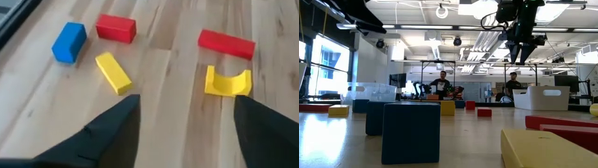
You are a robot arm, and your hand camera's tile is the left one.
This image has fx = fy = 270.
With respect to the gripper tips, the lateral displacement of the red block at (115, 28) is 9.7cm left.
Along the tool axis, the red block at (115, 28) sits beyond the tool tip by 33.1cm.
